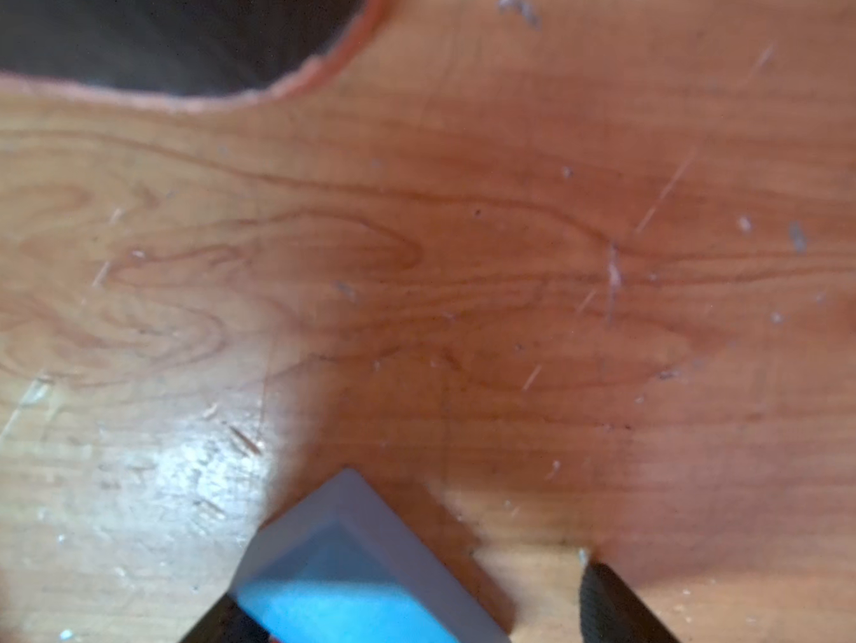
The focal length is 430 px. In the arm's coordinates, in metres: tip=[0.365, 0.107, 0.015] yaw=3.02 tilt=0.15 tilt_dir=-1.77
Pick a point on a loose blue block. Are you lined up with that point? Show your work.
Loose blue block: pixel (378, 609)
Where the gripper would land: (431, 592)
Offset right in the picture ≈ -0.010 m
Offset up in the picture ≈ 0.009 m, after correcting for the viewing angle (in raw pixels, the point is below the landing spot)
Picture right, in the arm's axes = (cos(yaw), sin(yaw)) = (cos(3.02), sin(3.02)) = (-0.993, 0.121)
Picture up, in the arm's axes = (-sin(yaw), cos(yaw)) = (-0.121, -0.993)
Move = offset right × picture right + offset up × picture up = -0.010 × (-0.993, 0.121) + 0.009 × (-0.121, -0.993) = (0.009, -0.010) m
New position = tip + move = (0.365, 0.107) + (0.009, -0.010) = (0.374, 0.097) m
Length of the move = √(0.009² + (-0.010)²) = 0.013 m
Lined up (within 0.02 m)? 0.013 < 0.02, so yes
